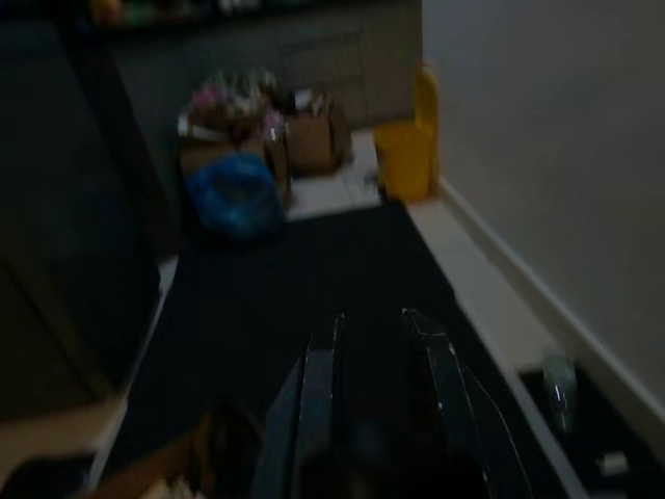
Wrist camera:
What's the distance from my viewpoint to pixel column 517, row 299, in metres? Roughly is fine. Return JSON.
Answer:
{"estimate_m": 1.14}
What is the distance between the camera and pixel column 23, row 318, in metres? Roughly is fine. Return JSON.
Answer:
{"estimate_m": 0.87}
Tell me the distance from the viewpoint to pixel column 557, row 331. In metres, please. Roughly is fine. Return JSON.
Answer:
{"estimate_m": 0.99}
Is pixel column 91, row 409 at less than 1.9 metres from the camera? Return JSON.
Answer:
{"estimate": true}
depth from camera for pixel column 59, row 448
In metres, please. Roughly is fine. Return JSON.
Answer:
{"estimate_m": 0.94}
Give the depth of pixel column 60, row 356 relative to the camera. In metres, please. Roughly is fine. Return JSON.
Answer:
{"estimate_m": 0.93}
